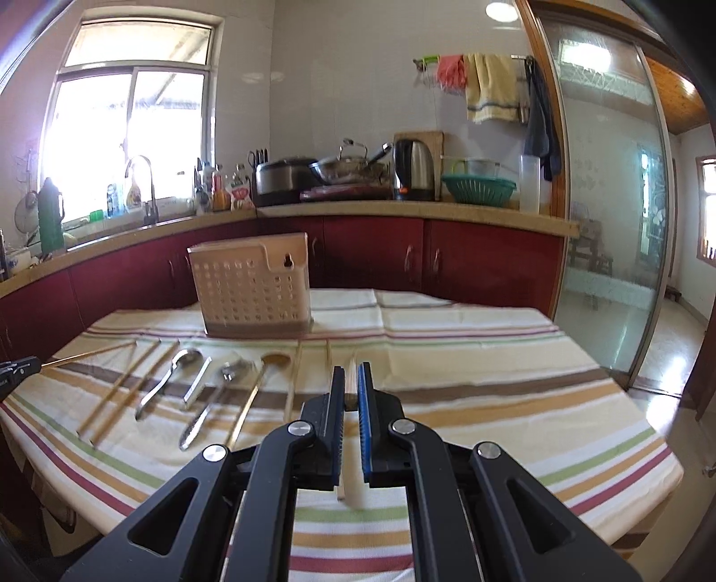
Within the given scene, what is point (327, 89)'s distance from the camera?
1240mm

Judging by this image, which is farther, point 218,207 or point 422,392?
point 218,207

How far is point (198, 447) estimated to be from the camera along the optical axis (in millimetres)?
204

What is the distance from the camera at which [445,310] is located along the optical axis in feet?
1.566

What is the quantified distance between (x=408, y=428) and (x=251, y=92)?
6.832 feet

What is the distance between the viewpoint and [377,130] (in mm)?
1195

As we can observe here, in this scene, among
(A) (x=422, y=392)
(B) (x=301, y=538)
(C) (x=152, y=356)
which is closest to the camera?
(B) (x=301, y=538)

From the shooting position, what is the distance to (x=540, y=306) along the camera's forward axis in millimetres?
589

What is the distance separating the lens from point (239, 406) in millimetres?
261

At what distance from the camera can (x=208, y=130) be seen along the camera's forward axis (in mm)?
1286

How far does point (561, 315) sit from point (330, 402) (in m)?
1.441

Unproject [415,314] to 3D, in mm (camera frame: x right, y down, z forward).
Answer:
(114, 14, 467)

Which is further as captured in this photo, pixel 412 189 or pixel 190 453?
pixel 412 189

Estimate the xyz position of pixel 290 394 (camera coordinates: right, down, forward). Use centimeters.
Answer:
(-6.3, 9.4, 28.0)

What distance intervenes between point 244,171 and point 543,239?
140.4cm

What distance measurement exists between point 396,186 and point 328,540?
3.077 ft

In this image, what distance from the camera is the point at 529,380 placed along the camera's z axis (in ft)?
0.901
